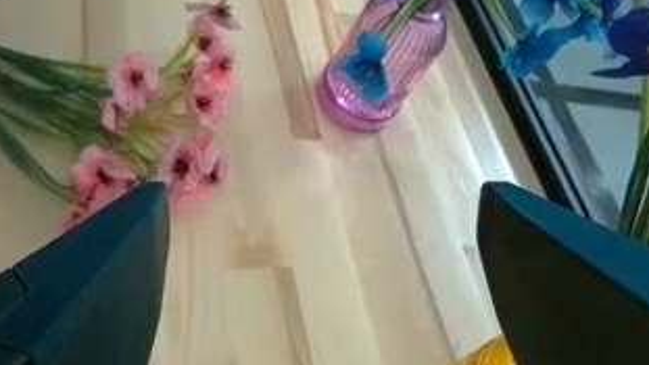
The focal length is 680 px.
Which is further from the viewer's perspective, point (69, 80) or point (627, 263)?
point (69, 80)

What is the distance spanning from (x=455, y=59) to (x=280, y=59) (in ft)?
0.571

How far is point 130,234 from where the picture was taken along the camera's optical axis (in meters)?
0.083

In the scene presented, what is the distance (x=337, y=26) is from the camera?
1.857 ft

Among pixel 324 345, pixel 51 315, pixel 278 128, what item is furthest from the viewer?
pixel 278 128

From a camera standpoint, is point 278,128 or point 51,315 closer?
point 51,315

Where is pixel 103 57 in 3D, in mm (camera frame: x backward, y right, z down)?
(-451, -153, -86)

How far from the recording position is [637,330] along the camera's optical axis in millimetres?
75

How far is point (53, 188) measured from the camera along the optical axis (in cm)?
38.7

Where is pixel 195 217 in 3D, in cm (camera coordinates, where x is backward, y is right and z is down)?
(-41.6, -8.0, 2.1)

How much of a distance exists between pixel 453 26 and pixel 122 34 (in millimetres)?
317

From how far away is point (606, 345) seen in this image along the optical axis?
3.16 inches

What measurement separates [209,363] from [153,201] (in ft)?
0.974

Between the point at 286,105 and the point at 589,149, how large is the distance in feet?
0.866

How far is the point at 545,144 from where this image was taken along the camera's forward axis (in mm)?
563

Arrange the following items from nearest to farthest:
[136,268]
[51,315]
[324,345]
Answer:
[51,315], [136,268], [324,345]

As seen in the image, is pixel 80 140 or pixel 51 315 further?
pixel 80 140

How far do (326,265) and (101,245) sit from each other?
0.360 metres

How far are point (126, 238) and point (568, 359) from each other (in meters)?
0.056

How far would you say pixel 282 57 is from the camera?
1.706ft

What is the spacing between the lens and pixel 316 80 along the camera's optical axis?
52.0 cm

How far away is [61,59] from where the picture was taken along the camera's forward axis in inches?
17.18

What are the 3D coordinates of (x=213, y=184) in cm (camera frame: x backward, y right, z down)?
(-43.4, -7.1, 0.1)
